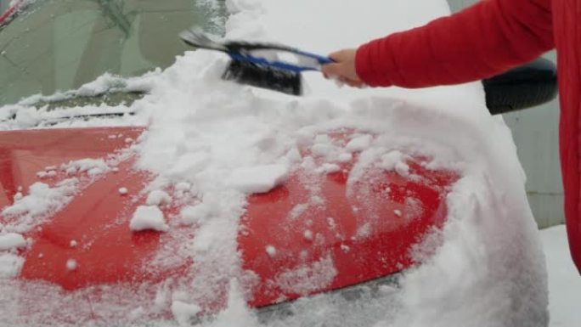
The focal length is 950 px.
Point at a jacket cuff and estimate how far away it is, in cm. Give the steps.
Pixel: (370, 64)
Edges: (364, 44), (376, 86)
Size in the image = sqrt((376 - 364)^2 + (86 - 44)^2) = 44 px
True size: about 10.8 cm
Distance from the camera = focal length * true size / size in the image = 950 * 10.8 / 44 = 233.2 cm
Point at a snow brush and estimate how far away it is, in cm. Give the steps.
Pixel: (261, 63)
Edges: (179, 36), (318, 70)
Size in the image = sqrt((318 - 179)^2 + (70 - 36)^2) = 143 px
True size: about 37.9 cm
Distance from the camera = focal length * true size / size in the image = 950 * 37.9 / 143 = 251.8 cm
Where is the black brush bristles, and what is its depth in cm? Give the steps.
Pixel: (264, 76)
Edges: (226, 69), (301, 86)
Size in the image = sqrt((301 - 226)^2 + (86 - 69)^2) = 77 px
True size: about 20.3 cm
Distance from the camera = focal length * true size / size in the image = 950 * 20.3 / 77 = 250.5 cm
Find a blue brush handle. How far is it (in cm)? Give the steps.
Pixel: (284, 64)
Edges: (230, 57), (334, 61)
Size in the image = sqrt((334 - 230)^2 + (61 - 57)^2) = 104 px
True size: about 27.3 cm
Distance from the camera = focal length * true size / size in the image = 950 * 27.3 / 104 = 249.4 cm
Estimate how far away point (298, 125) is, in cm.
230.1
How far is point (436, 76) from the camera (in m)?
2.283
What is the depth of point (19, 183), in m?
2.121
